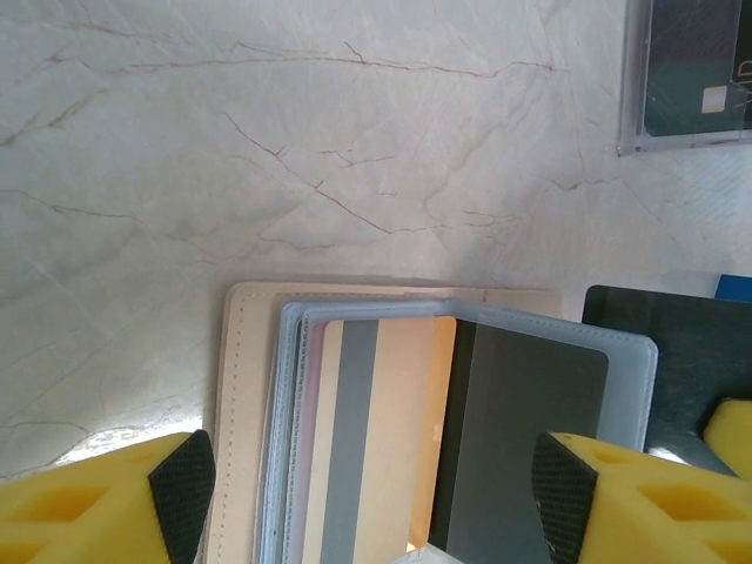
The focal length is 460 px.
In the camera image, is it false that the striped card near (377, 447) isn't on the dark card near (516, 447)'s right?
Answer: no
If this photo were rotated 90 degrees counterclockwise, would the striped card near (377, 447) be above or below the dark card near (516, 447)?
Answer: below
